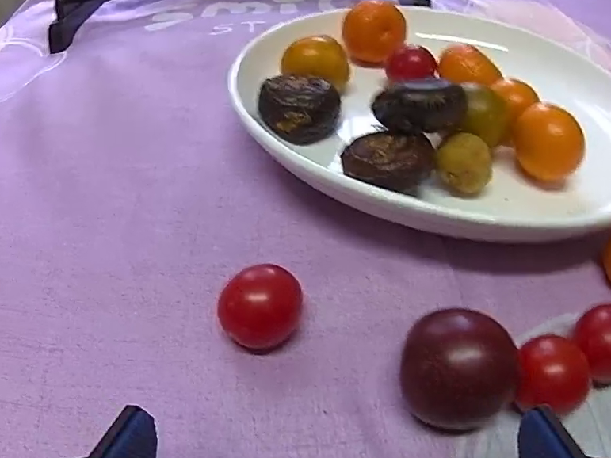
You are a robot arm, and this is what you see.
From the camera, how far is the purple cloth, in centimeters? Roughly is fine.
19 centimetres
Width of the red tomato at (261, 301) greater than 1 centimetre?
yep
